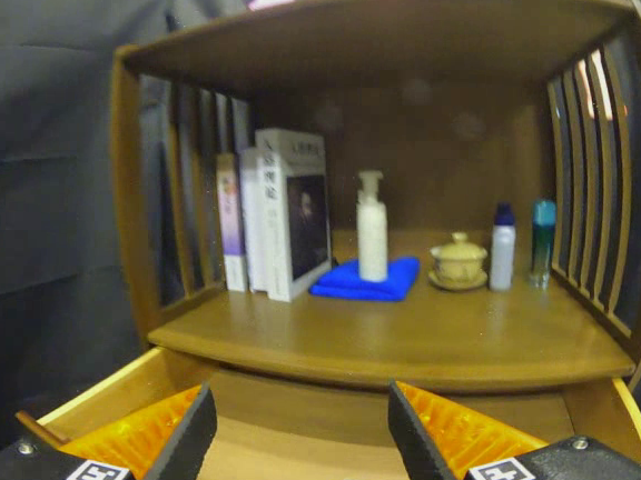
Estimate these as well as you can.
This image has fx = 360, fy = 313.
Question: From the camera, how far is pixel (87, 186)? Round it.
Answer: Roughly 85 cm.

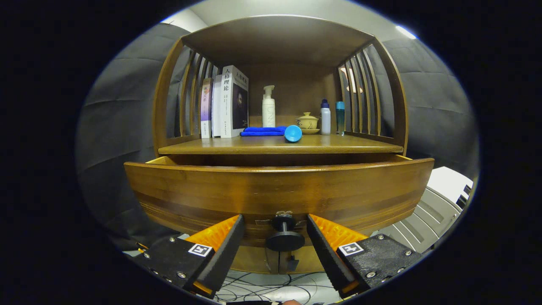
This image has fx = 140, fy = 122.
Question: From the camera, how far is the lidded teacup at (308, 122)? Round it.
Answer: Roughly 42 cm.

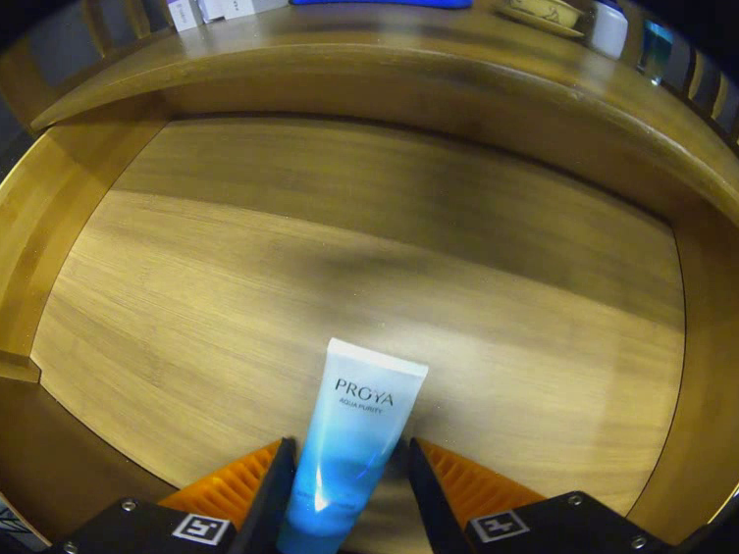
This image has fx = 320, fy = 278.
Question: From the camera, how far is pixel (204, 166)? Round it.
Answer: Roughly 21 cm.

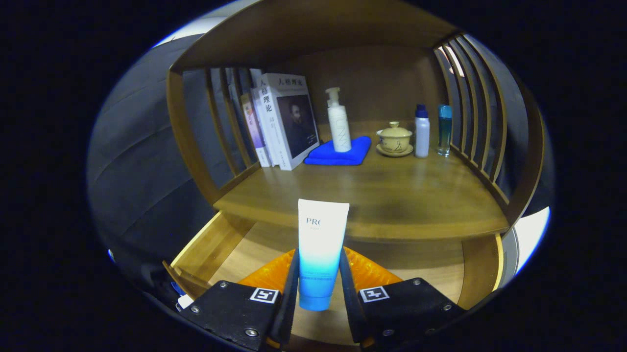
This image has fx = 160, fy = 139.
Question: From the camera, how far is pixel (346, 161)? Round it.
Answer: Roughly 33 cm.

